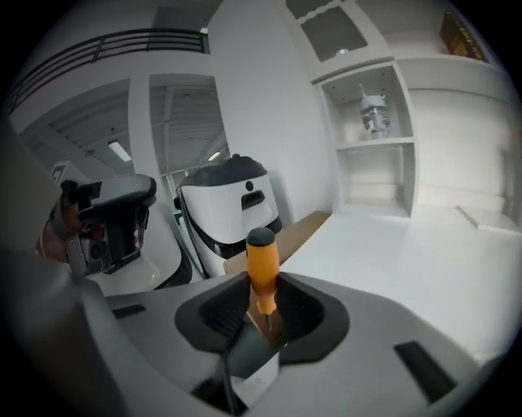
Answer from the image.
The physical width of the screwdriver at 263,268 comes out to 2.2cm.
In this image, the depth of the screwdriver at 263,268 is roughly 9.7cm.
